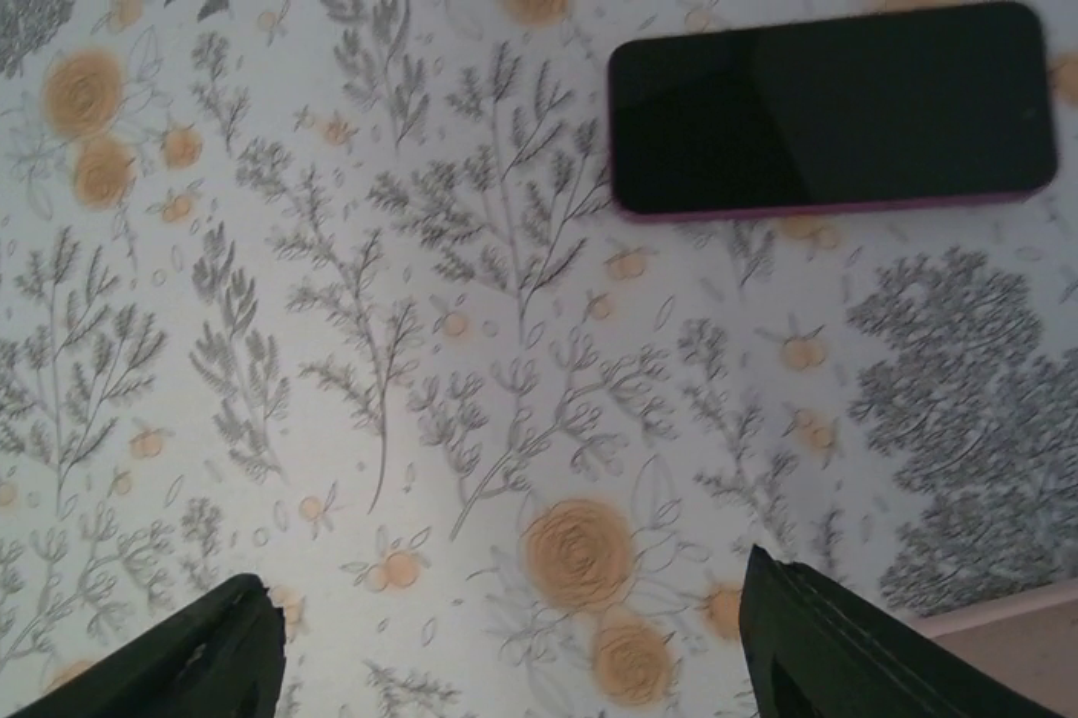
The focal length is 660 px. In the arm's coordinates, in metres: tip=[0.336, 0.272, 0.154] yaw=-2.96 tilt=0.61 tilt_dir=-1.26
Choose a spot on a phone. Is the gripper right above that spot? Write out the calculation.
Phone: at (878, 110)
Spot straight below the gripper: (566, 532)
Error right in the image: about 0.113 m
Error up in the image: about 0.144 m
Image right, in the arm's axes = (cos(yaw), sin(yaw)) = (cos(-2.96), sin(-2.96)) = (-0.984, -0.181)
Image up, in the arm's axes = (-sin(yaw), cos(yaw)) = (0.181, -0.984)
Move = error right * image right + error up * image up = 0.113 * (-0.984, -0.181) + 0.144 * (0.181, -0.984) = (-0.085, -0.162) m
Goal = tip + move = (0.336, 0.272) + (-0.085, -0.162) = (0.251, 0.110) m
Length of the move = sqrt((-0.085)^2 + (-0.162)^2) = 0.183 m
Lined up (within 0.02 m)? 0.183 >= 0.02, so no
